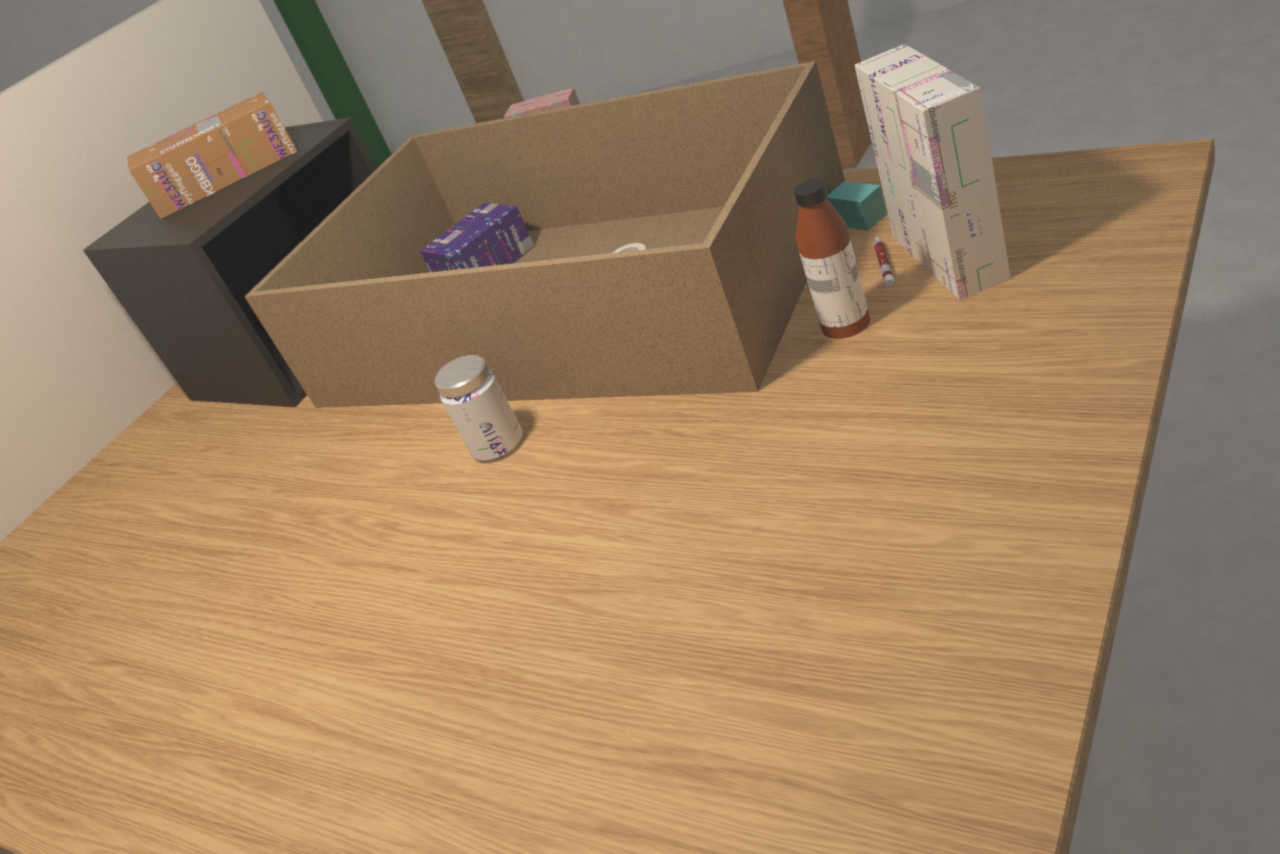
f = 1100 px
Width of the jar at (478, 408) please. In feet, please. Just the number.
0.2

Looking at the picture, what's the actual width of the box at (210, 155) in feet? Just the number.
0.3

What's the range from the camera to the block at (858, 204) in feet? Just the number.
4.2

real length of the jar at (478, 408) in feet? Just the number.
0.4

